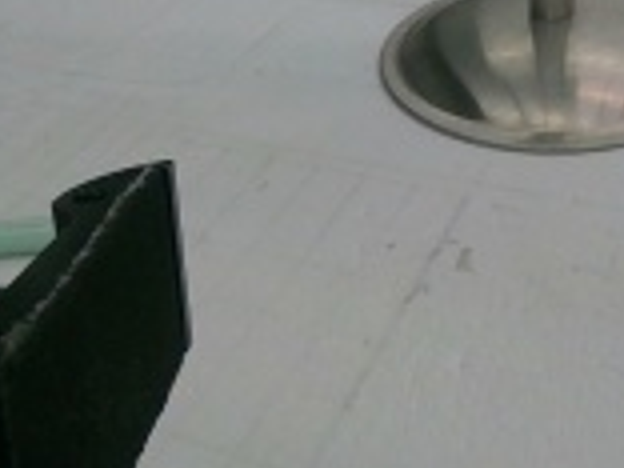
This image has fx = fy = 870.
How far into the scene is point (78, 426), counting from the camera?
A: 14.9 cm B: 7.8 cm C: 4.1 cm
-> B
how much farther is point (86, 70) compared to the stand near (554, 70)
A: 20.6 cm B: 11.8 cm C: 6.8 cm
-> C
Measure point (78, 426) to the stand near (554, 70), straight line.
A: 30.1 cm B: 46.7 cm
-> A
